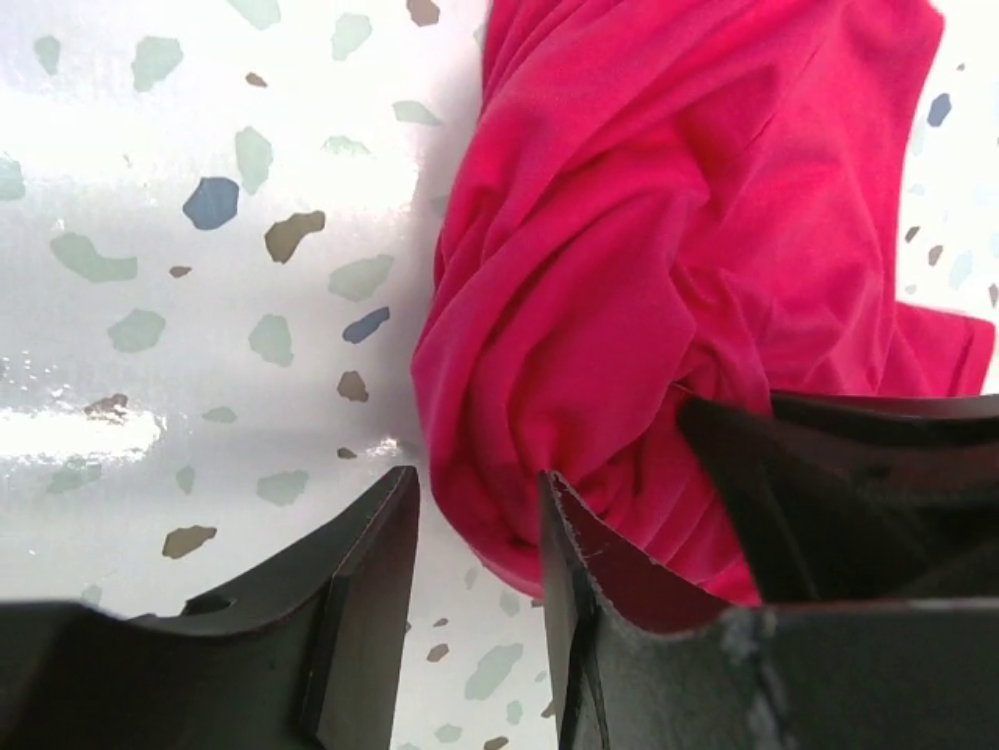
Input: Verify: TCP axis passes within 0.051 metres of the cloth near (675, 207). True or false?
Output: false
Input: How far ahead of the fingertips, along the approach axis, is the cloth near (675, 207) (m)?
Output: Projected onto the approach axis, the distance from the fingertips to the cloth near (675, 207) comes to 0.066 metres.
